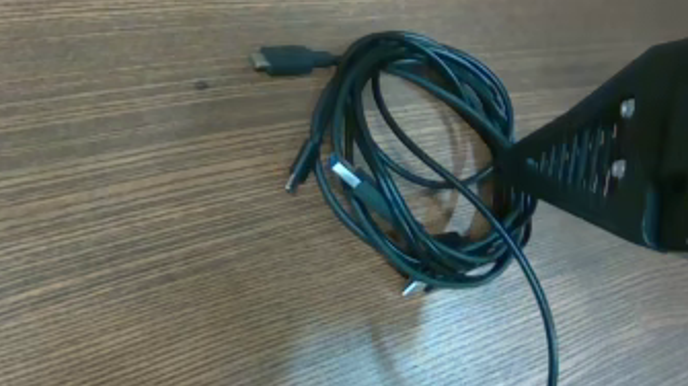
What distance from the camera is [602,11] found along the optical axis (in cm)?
45.4

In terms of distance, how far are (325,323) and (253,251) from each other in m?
0.042

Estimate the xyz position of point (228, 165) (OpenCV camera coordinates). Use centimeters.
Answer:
(-4.7, -1.1, 26.8)

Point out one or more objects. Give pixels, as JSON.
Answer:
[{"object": "cables", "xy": [415, 161]}]

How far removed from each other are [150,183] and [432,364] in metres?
0.146

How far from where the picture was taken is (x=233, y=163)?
0.269 m

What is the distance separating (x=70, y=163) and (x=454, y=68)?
0.197 meters

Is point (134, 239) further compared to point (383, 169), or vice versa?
point (383, 169)

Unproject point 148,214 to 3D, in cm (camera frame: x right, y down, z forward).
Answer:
(-7.3, 0.8, 24.2)

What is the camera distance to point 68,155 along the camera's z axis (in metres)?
0.231

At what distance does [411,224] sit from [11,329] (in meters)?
0.171

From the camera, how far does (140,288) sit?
0.232 m

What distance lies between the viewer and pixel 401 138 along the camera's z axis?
32.0cm

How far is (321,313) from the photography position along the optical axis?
0.894 ft

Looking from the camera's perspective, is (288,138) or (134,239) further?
(288,138)

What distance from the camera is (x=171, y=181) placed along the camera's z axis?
0.823ft

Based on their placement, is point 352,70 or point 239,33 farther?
point 352,70

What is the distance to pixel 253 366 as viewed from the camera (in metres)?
0.249
